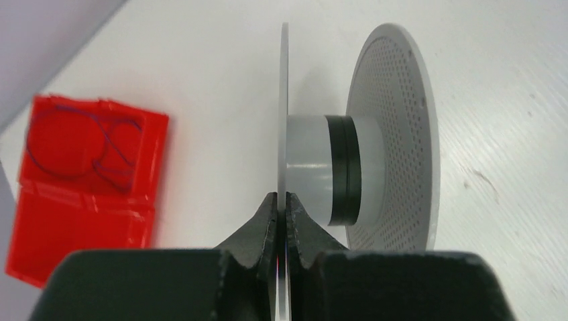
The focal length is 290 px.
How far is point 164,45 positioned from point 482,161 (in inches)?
17.18

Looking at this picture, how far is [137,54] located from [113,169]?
0.182 meters

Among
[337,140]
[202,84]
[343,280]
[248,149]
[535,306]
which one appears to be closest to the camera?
[343,280]

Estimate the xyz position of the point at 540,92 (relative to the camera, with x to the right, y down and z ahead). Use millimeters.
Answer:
(241, -64, 265)

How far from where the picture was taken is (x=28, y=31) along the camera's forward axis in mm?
424

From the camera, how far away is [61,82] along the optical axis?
505mm

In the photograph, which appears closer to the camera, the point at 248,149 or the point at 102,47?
the point at 248,149

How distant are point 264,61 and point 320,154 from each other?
0.242 meters

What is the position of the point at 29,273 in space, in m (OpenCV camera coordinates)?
(-0.337, 0.149, 0.378)

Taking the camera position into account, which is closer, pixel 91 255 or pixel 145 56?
pixel 91 255

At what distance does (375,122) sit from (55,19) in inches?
19.86

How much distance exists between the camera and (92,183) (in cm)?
41.9

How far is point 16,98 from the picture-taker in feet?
1.663

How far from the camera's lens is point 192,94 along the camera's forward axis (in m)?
0.406

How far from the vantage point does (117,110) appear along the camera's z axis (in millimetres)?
373

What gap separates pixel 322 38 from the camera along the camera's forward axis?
0.346 m

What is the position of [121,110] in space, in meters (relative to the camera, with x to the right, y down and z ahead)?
(-0.211, -0.064, 0.371)

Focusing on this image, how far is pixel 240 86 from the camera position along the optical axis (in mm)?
380

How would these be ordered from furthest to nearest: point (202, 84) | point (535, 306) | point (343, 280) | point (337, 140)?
point (202, 84) → point (535, 306) → point (337, 140) → point (343, 280)

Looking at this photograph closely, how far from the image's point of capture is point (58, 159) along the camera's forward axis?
0.410 metres

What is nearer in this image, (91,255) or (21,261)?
(91,255)

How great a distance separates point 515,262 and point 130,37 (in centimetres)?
57.4

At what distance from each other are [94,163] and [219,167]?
0.705ft
